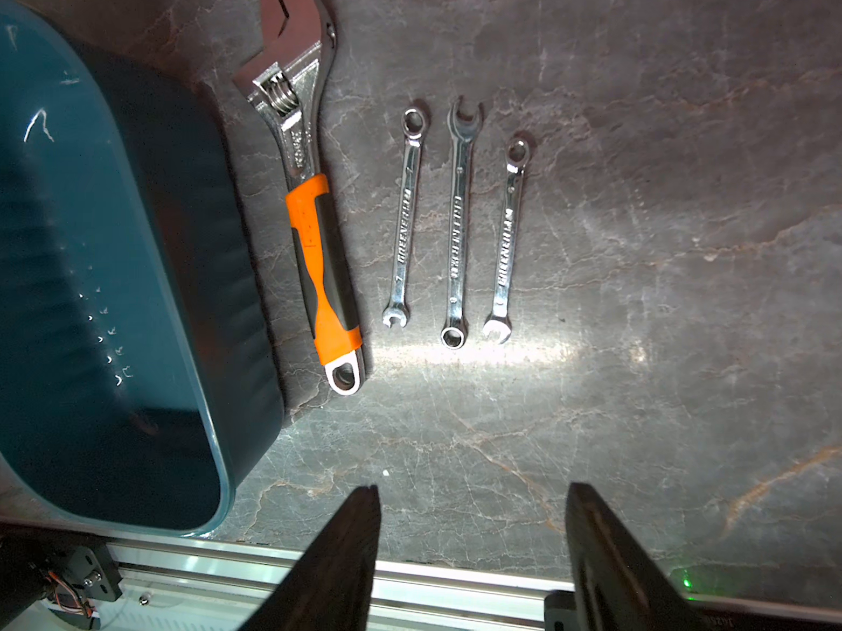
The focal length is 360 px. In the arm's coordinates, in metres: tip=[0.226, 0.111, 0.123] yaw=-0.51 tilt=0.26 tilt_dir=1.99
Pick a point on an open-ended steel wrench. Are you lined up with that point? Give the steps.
Open-ended steel wrench: at (497, 329)
Going straight down, the gripper lands at: (514, 334)
Gap right in the picture ≈ -0.010 m
Gap up in the picture ≈ 0.003 m
Picture right, in the arm's axes = (cos(yaw), sin(yaw)) = (cos(-0.51), sin(-0.51)) = (0.873, -0.488)
Picture up, in the arm's axes = (-sin(yaw), cos(yaw)) = (0.488, 0.873)
Move = gap right × picture right + gap up × picture up = -0.010 × (0.873, -0.488) + 0.003 × (0.488, 0.873) = (-0.007, 0.007) m
New position = tip + move = (0.226, 0.111) + (-0.007, 0.007) = (0.219, 0.118) m
Length of the move = √((-0.007)² + 0.007²) = 0.010 m
Lined up (within 0.02 m)? 0.010 < 0.02, so yes
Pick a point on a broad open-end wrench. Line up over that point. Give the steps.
Broad open-end wrench: at (465, 127)
Going straight down, the gripper lands at: (514, 334)
Gap right in the picture ≈ -0.028 m
Gap up in the picture ≈ 0.099 m
Picture right, in the arm's axes = (cos(yaw), sin(yaw)) = (cos(-0.51), sin(-0.51)) = (0.873, -0.488)
Picture up, in the arm's axes = (-sin(yaw), cos(yaw)) = (0.488, 0.873)
Move = gap right × picture right + gap up × picture up = -0.028 × (0.873, -0.488) + 0.099 × (0.488, 0.873) = (0.024, 0.100) m
New position = tip + move = (0.226, 0.111) + (0.024, 0.100) = (0.250, 0.211) m
Length of the move = √(0.024² + 0.100²) = 0.103 m
Already lined up (within 0.02 m)? 0.103 ≥ 0.02, so no
